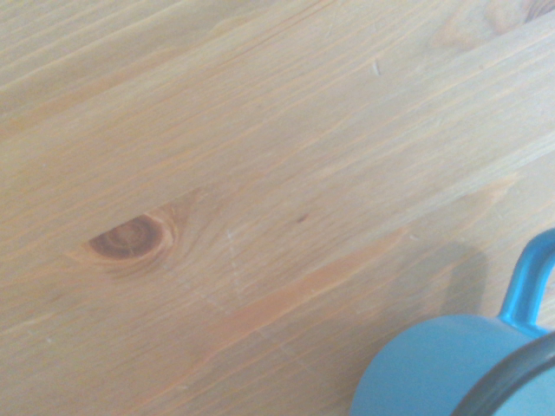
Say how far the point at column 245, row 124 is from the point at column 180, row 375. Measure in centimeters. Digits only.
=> 9.6
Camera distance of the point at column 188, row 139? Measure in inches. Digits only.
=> 7.8
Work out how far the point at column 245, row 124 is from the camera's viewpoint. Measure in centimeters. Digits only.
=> 20.0
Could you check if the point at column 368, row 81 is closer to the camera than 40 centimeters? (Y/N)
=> Y
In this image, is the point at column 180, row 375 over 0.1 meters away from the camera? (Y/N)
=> Y
